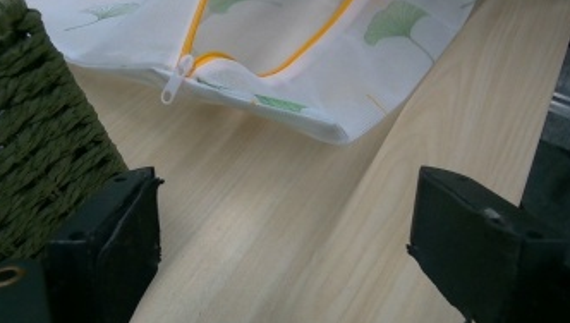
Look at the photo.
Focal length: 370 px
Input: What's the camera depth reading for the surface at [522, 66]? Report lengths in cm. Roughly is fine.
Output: ~28 centimeters
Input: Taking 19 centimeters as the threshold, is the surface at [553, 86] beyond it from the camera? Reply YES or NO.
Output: YES
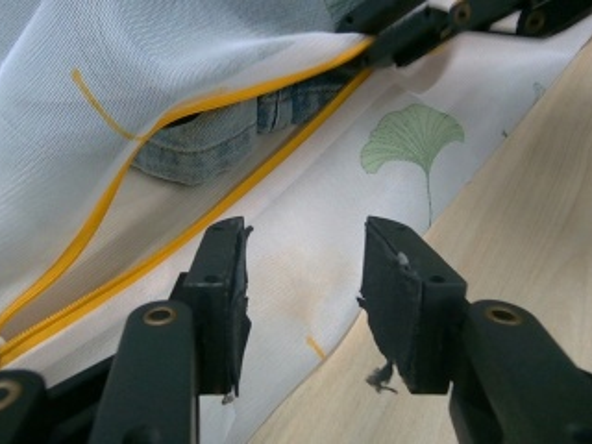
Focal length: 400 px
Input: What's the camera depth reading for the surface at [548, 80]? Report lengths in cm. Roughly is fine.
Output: ~25 centimeters
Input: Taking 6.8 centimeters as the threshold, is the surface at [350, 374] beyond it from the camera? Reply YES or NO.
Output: YES
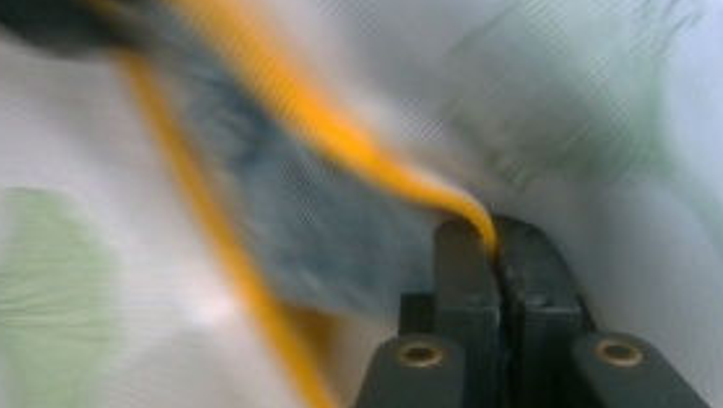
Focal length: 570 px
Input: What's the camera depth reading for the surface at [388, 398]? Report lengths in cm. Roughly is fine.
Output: ~6 centimeters
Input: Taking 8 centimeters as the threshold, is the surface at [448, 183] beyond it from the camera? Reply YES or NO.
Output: YES
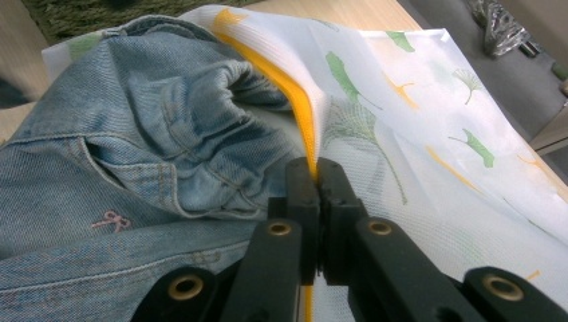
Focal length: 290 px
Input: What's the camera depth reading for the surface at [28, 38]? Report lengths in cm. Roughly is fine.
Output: ~24 centimeters
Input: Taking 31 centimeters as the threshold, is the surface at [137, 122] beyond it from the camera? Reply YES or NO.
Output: NO
